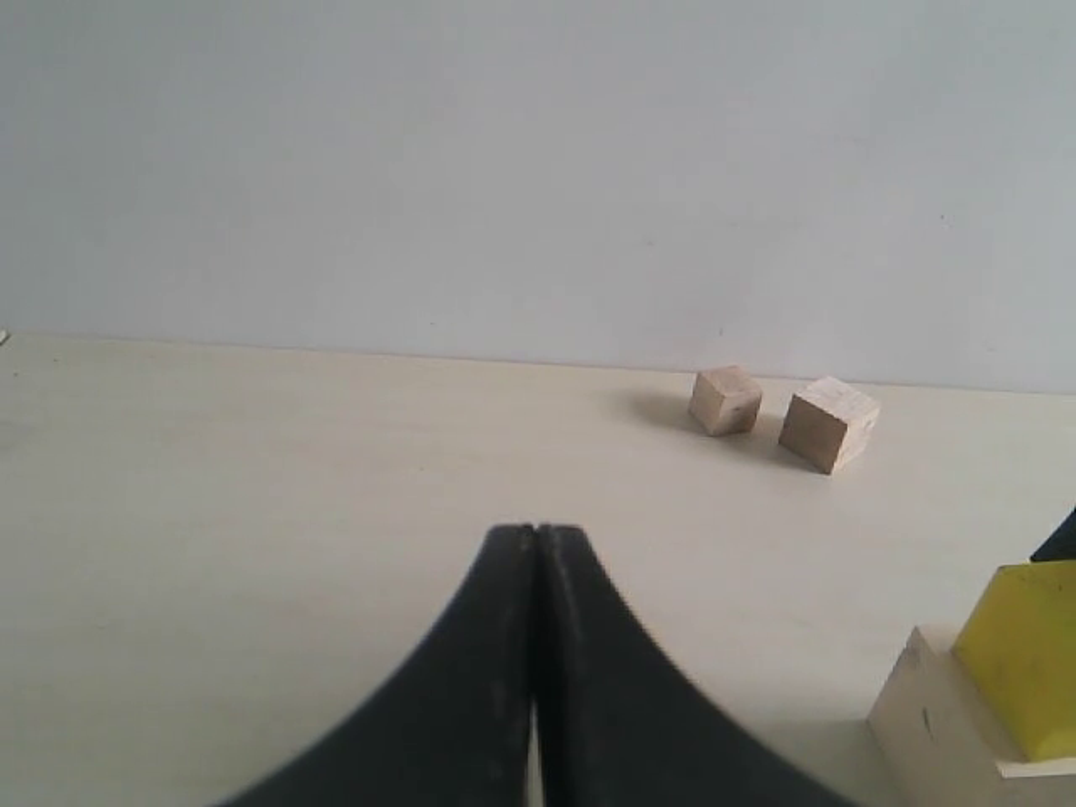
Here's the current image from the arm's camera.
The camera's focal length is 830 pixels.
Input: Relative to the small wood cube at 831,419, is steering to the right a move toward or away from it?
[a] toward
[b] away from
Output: [a]
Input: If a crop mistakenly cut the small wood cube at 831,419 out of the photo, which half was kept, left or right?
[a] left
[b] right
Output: [a]
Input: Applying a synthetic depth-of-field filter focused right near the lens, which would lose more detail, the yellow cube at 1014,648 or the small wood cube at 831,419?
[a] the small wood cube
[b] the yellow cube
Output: [a]
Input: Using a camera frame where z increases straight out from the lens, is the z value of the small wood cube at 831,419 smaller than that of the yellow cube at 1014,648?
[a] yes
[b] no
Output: [b]
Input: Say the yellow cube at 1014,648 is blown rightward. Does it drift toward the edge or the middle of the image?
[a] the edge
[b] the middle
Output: [a]
